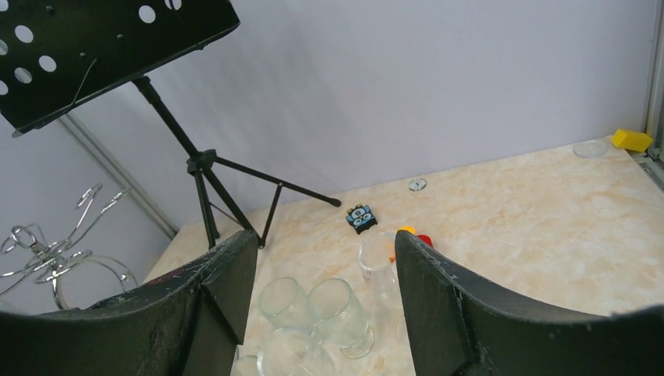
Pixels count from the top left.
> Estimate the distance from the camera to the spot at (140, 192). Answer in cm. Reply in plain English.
It's roughly 98.1 centimeters from the lens.
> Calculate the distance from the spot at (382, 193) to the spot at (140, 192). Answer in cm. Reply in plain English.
Close to 70.4 centimeters.
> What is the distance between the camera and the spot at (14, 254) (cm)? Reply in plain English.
Around 70.9 centimeters.
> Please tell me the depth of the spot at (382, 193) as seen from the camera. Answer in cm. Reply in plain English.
78.0 centimeters.
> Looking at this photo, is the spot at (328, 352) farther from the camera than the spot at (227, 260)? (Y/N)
Y
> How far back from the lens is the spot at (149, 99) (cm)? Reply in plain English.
That's 55.9 centimeters.
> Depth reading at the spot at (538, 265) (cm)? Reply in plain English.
Roughly 49.7 centimeters from the viewpoint.
